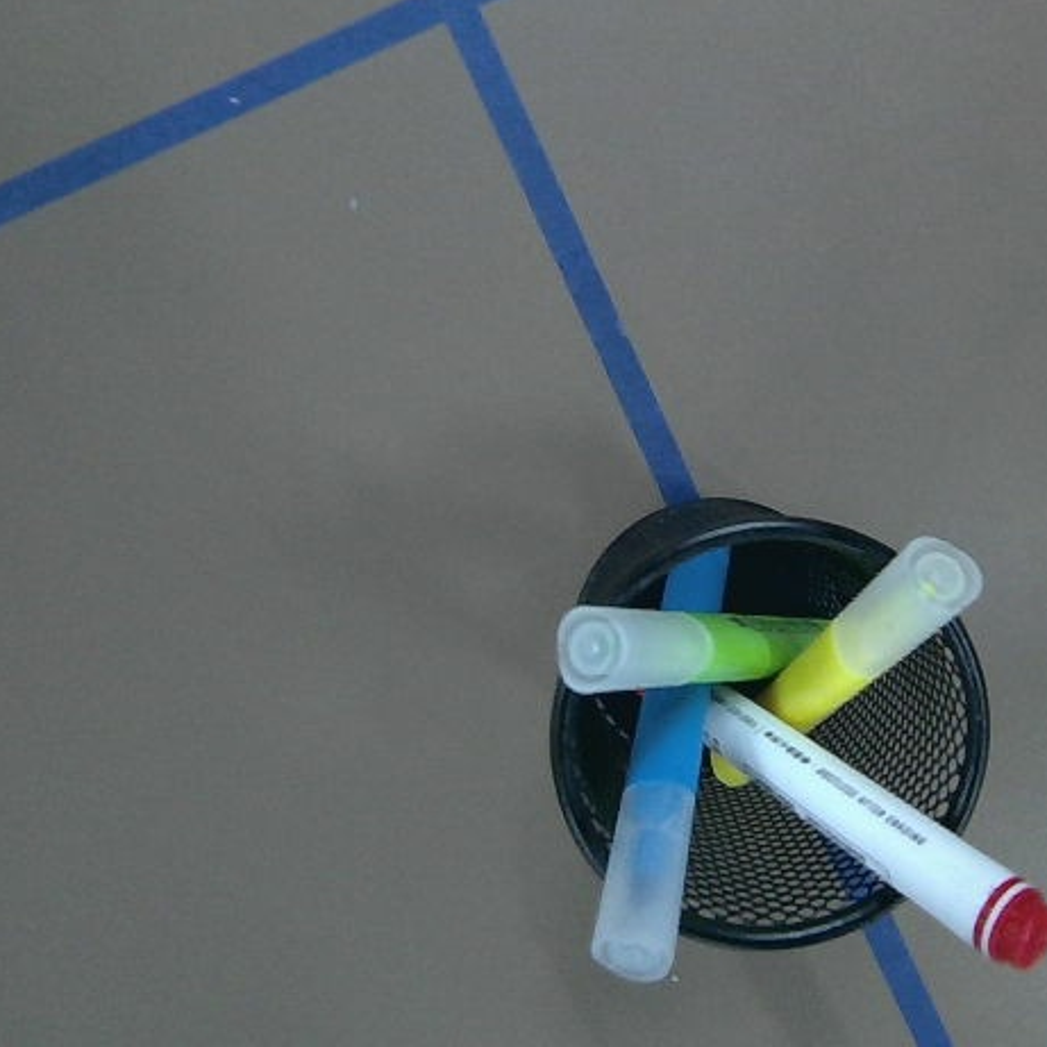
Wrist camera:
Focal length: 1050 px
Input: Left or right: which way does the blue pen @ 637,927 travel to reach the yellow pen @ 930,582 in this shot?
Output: right
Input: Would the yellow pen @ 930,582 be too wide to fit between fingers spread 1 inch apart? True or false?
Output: false
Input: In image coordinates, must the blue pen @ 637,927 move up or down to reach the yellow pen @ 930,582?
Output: up
